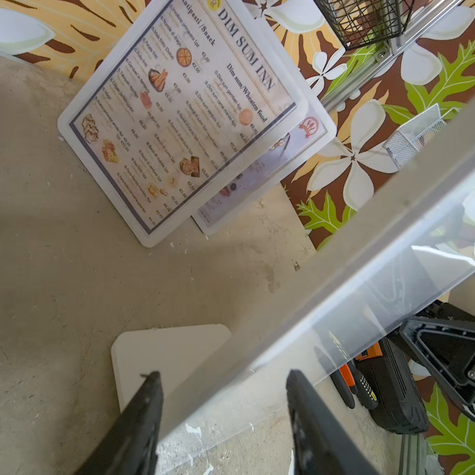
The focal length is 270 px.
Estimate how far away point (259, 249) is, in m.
0.50
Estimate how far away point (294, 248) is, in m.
0.62
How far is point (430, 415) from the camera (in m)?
0.64
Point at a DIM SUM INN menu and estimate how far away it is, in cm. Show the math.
Pixel: (180, 119)
Edge pixels: (92, 175), (259, 35)
Apparent span = sqrt((259 - 92)^2 + (175 - 35)^2) = 218 px
True span: about 21.5 cm
Distance from the camera = focal length * true span / apparent span = 270 * 21.5 / 218 = 26.6 cm
